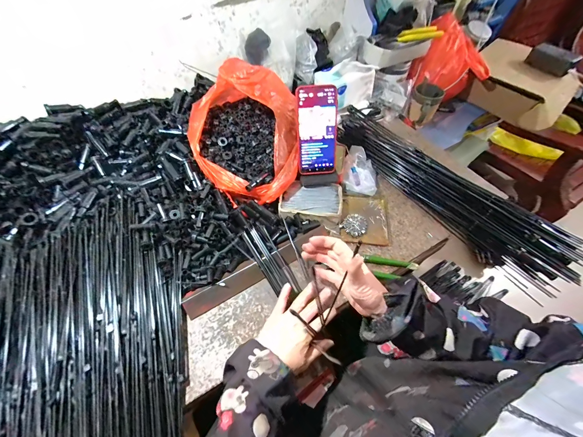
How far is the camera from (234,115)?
56.1 cm

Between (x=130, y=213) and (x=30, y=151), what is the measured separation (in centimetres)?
28.5

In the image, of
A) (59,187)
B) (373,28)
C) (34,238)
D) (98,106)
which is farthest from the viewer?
(373,28)

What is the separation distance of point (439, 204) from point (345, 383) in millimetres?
402

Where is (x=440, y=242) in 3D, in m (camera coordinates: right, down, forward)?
(0.308, 0.049, 0.516)

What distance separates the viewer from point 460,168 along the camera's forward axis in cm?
64.9

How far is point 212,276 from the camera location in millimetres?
429

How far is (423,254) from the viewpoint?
500 millimetres

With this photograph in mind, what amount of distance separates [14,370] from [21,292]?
11.5cm

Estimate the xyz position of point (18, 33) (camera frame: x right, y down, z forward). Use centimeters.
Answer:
(-53.1, -36.0, 48.6)

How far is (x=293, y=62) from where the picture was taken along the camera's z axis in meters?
0.659

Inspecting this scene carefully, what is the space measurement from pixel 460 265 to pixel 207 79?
136.4 cm

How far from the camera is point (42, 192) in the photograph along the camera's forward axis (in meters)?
0.511

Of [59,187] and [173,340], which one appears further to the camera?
[59,187]

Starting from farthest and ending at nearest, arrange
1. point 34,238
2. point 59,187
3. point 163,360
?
point 59,187, point 34,238, point 163,360

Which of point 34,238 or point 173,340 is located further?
point 34,238

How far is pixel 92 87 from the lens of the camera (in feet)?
1.889

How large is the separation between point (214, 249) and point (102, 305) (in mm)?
186

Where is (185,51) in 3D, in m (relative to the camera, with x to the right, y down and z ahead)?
(-0.262, -0.412, 0.618)

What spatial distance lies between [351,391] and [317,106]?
0.508 metres

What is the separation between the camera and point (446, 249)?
1268 millimetres

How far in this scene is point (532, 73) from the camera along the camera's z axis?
0.865 m

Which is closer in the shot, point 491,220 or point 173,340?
point 173,340
